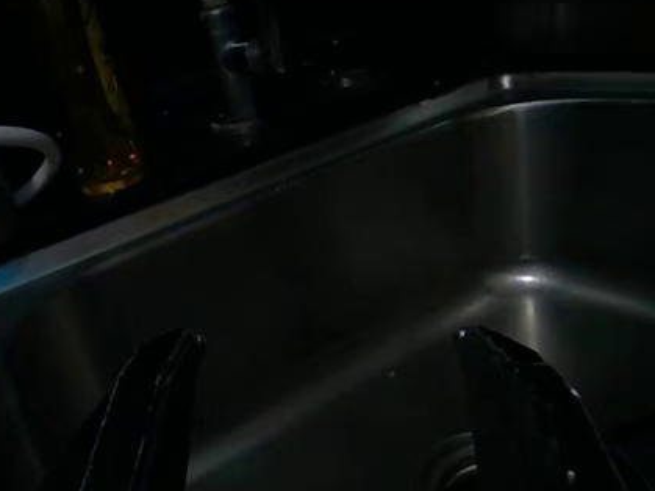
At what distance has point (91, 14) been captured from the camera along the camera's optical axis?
0.40 m

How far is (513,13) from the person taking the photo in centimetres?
67.6

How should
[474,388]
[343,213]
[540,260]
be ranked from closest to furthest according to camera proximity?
1. [474,388]
2. [343,213]
3. [540,260]

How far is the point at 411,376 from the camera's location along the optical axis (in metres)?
0.52

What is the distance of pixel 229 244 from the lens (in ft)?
1.47

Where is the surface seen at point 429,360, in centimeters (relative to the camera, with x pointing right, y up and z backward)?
(8.4, -9.6, -53.6)

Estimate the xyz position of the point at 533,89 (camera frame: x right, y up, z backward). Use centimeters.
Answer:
(17.9, 13.6, -57.7)

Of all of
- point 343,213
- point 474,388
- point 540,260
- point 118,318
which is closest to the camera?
point 474,388

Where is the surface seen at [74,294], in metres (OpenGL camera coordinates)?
(-0.156, -0.030, -0.383)

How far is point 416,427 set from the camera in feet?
1.54

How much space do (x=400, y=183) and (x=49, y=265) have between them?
0.28 m

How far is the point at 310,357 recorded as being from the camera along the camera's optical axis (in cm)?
49.9

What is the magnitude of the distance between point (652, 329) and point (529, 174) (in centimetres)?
16.0

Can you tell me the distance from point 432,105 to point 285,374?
26.1cm

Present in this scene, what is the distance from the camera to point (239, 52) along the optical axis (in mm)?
476

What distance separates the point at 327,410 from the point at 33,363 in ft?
0.77

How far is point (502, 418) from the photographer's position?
3.53 inches

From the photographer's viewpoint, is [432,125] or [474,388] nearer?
[474,388]

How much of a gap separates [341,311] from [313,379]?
58 mm

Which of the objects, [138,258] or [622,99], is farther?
[622,99]

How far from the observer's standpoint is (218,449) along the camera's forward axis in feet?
1.50

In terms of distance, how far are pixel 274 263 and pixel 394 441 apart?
156 millimetres

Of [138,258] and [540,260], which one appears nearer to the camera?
[138,258]
